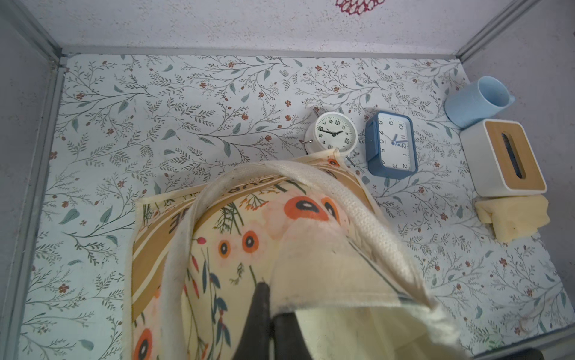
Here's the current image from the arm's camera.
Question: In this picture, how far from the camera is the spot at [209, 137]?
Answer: 44.2 centimetres, roughly.

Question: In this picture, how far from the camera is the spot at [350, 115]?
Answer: 50.8 centimetres, roughly.

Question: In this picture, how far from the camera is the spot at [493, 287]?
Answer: 44.0 centimetres, roughly.

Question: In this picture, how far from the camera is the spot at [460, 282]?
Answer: 43.2 centimetres, roughly.

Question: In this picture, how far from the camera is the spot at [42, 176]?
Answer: 37.9 centimetres, roughly.

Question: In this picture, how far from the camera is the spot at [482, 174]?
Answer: 49.0 centimetres, roughly.

